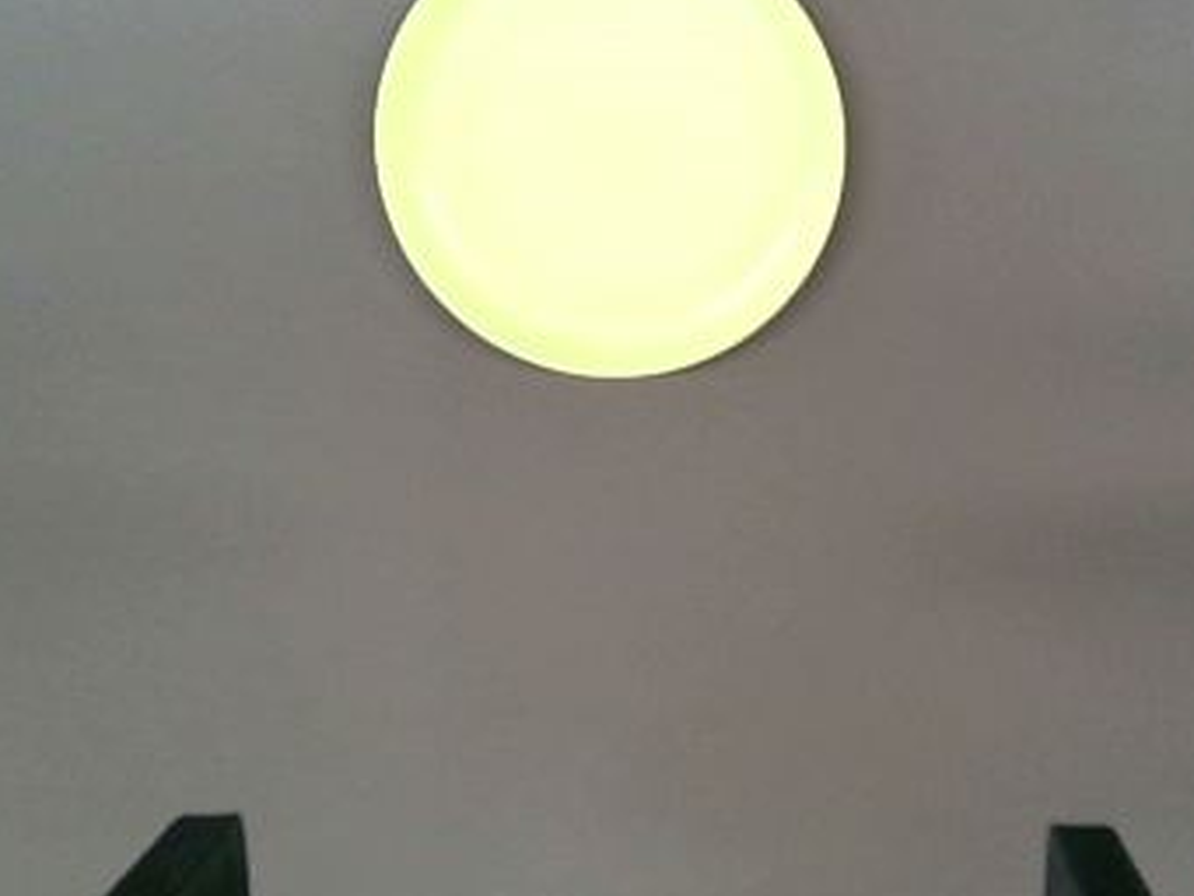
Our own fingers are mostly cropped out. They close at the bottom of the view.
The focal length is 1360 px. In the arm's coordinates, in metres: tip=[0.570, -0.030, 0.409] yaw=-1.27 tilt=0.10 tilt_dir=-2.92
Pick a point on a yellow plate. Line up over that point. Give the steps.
Yellow plate: pixel (607, 141)
Going straight down, the gripper lands at: (721, 303)
Offset right in the image: about -0.044 m
Offset up in the image: about 0.066 m
Image right, in the arm's axes = (cos(yaw), sin(yaw)) = (cos(-1.27), sin(-1.27)) = (0.296, -0.955)
Image up, in the arm's axes = (-sin(yaw), cos(yaw)) = (0.955, 0.296)
Move = offset right * image right + offset up * image up = -0.044 * (0.296, -0.955) + 0.066 * (0.955, 0.296) = (0.050, 0.062) m
New position = tip + move = (0.570, -0.030) + (0.050, 0.062) = (0.620, 0.032) m
Distance to move = sqrt(0.050^2 + 0.062^2) = 0.080 m
Lined up before moving (within 0.02 m)? 0.080 >= 0.02, so no
